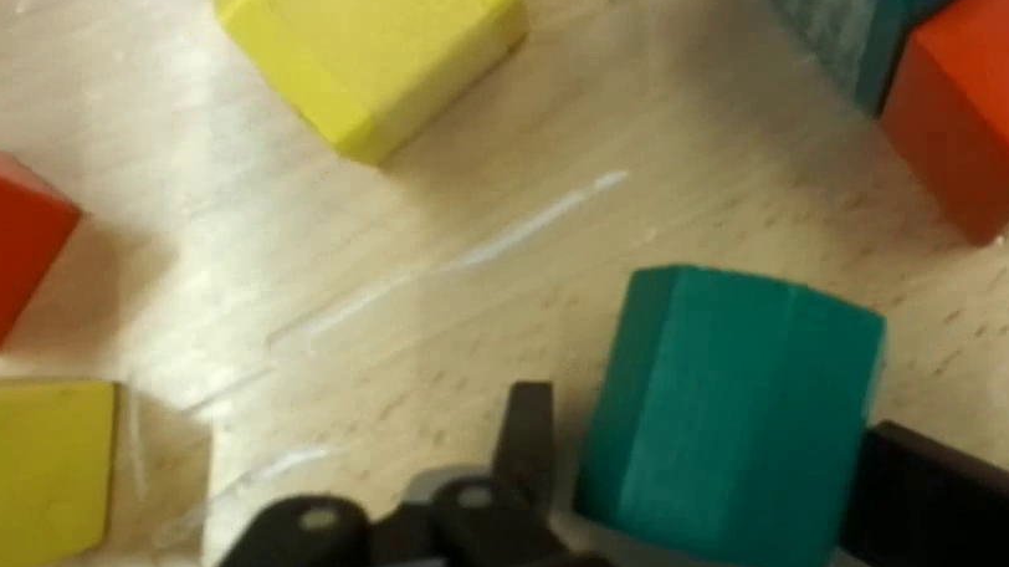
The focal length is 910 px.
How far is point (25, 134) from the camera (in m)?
0.218
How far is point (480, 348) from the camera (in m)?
0.183
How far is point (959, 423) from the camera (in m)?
0.159
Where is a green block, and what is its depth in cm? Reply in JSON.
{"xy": [728, 423], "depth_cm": 13.4}
